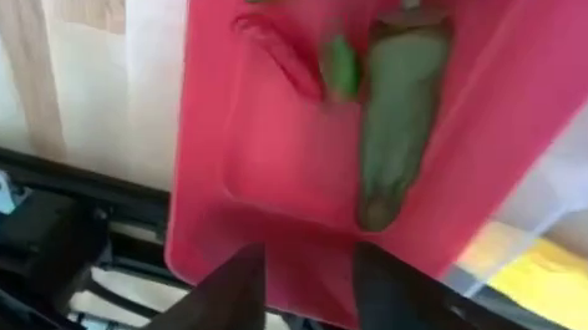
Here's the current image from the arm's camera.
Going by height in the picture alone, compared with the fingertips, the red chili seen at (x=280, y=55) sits higher.
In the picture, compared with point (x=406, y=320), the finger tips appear higher.
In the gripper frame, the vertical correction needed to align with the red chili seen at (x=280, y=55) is 2 in up.
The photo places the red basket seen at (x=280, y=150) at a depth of 9 in.
